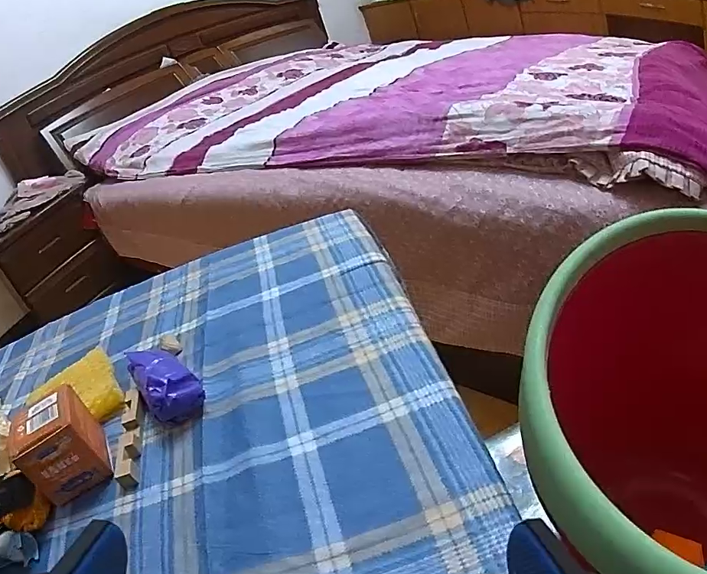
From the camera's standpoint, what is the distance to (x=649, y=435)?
0.982 feet

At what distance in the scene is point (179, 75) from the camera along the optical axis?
6.669 feet

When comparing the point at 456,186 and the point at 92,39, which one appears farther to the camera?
the point at 92,39

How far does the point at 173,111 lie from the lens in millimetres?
1761

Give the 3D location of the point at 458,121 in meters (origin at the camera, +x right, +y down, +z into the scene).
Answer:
(0.172, -0.277, 0.726)

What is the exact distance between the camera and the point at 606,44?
1.358 metres

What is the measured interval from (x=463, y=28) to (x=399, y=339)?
10.206ft

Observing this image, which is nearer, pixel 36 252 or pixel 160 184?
pixel 160 184

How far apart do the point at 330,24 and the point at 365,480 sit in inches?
130.73

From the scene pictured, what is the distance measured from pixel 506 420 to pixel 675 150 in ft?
1.887

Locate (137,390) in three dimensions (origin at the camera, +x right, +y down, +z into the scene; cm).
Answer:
(-13.9, 6.3, 27.4)

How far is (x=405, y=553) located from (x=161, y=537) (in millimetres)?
118

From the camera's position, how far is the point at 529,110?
0.648 m

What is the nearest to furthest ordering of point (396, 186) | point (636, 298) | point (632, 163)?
point (636, 298)
point (632, 163)
point (396, 186)

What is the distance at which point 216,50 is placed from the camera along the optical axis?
2.198m

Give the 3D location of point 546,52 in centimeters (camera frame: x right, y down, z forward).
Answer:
(62.6, -79.6, 131.0)

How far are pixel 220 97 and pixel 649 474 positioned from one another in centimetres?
200.4

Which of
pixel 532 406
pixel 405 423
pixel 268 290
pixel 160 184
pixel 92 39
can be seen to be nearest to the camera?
pixel 532 406

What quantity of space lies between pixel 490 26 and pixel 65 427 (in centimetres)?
315.6

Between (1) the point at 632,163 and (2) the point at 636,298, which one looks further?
(1) the point at 632,163

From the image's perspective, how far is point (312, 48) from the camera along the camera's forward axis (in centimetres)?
265.4

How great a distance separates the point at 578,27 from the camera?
88.65 inches

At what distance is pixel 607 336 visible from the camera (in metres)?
0.258
